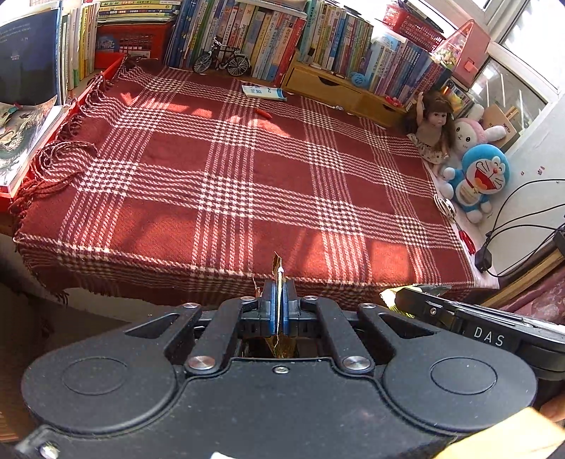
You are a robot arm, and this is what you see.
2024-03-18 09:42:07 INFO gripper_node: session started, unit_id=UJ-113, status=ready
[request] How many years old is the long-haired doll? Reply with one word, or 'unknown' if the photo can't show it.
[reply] Unknown
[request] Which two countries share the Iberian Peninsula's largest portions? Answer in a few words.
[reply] Spain and Portugal
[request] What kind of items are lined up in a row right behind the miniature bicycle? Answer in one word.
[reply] Books
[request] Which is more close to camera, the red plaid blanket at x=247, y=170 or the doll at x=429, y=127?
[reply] The red plaid blanket.
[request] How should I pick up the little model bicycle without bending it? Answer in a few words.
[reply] Gently, by its frame
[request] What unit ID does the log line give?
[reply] The unit ID in the log is UJ-113.
